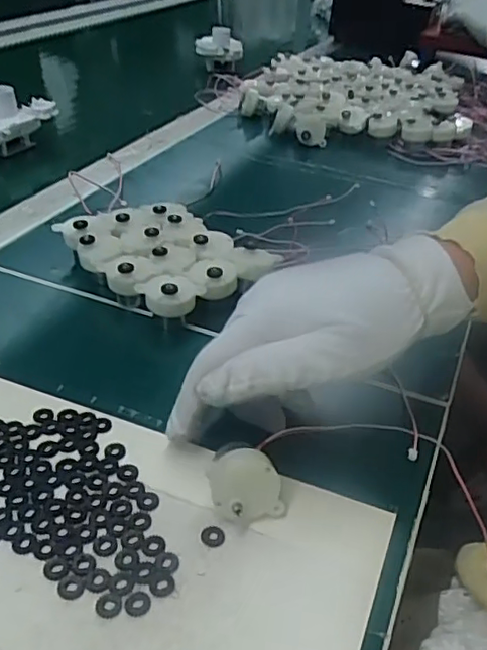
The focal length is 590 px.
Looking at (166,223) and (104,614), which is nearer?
(104,614)

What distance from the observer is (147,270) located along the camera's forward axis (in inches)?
16.03

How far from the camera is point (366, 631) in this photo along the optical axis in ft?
0.756

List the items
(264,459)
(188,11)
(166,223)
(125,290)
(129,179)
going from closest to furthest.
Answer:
(264,459) < (125,290) < (166,223) < (129,179) < (188,11)

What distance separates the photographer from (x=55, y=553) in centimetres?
25.2

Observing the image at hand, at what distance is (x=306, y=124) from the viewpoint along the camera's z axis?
0.680 meters

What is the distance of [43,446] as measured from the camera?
0.303m

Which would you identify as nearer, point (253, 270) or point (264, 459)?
point (264, 459)

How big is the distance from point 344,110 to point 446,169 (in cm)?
13.8

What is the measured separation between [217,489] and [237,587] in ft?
0.142

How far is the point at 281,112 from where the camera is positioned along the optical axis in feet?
2.300

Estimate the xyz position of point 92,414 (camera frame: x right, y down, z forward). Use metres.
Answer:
(-0.083, 0.050, 0.324)

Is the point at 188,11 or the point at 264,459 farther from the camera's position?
the point at 188,11

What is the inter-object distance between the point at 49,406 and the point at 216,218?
0.246m

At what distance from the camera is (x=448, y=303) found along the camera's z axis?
288 millimetres

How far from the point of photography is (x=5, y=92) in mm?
619

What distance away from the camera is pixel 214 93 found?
82.8 centimetres

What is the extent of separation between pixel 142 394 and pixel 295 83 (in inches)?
23.35

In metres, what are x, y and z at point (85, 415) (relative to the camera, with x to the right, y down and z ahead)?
(-0.087, 0.050, 0.323)

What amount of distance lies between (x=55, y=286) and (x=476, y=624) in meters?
0.345

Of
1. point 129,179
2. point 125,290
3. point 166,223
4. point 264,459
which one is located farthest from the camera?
point 129,179

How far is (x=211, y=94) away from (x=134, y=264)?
0.505m

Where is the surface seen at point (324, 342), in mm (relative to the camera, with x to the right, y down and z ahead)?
(37, 8, 268)
